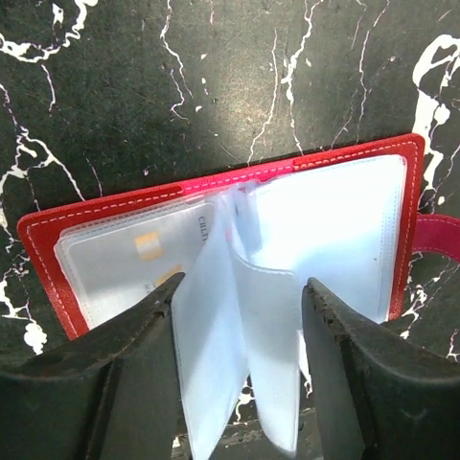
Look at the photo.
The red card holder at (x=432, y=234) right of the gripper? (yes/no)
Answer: yes
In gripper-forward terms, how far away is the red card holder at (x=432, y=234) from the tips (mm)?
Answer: That'd be 44 mm.
